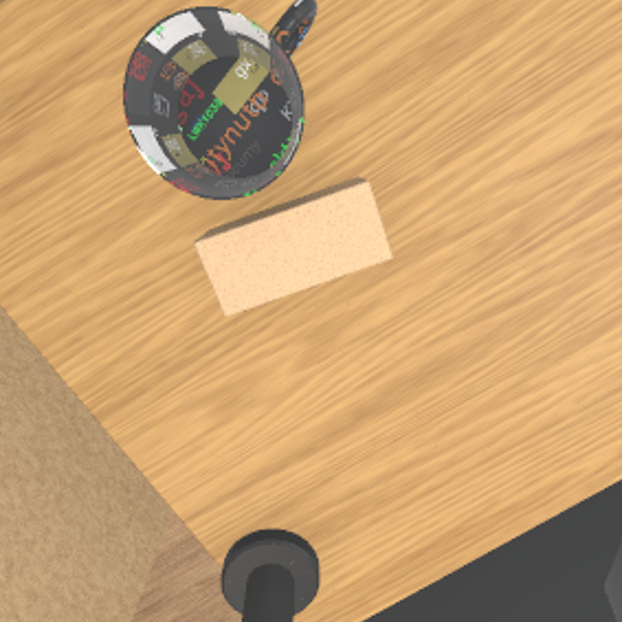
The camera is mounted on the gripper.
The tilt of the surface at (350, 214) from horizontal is 0°.
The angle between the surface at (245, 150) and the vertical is 90°.
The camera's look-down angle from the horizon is 76°.
